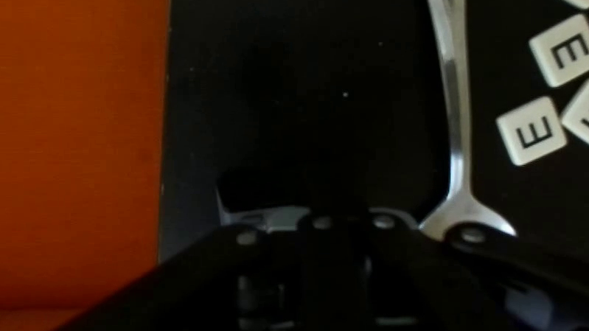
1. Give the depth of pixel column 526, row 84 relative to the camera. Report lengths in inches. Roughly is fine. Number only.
8
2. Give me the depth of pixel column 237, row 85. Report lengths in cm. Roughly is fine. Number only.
19
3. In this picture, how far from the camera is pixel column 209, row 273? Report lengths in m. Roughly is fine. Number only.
0.11
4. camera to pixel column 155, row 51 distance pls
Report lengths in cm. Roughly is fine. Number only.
58
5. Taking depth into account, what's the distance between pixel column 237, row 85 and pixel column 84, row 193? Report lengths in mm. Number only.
473
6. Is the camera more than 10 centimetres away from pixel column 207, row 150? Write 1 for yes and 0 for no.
1
